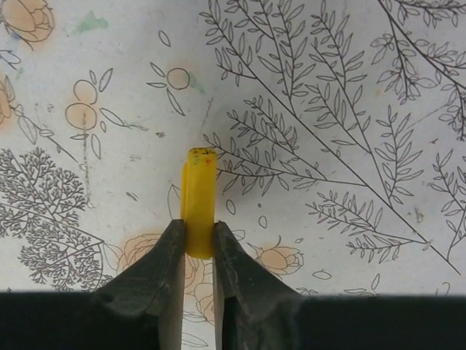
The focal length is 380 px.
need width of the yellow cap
0.5 in
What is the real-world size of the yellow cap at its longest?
1.6 in
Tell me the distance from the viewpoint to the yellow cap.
5.3 in
